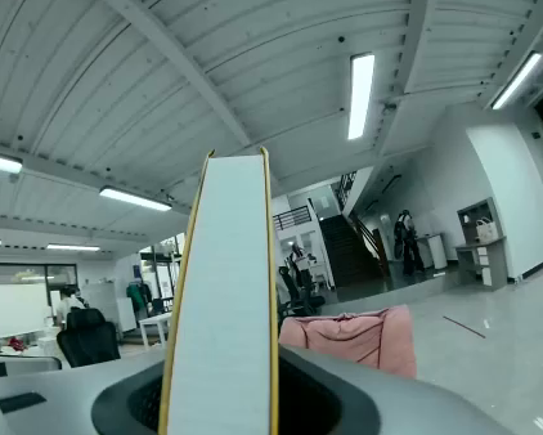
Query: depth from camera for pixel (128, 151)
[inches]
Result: 74.5 inches
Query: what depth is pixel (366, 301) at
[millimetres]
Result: 3156 millimetres
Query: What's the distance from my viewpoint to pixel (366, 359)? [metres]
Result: 0.668 metres
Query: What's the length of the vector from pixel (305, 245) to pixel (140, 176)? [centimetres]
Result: 438.2 centimetres
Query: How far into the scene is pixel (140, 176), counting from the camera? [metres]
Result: 2.374 metres
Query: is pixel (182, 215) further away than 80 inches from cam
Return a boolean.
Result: true
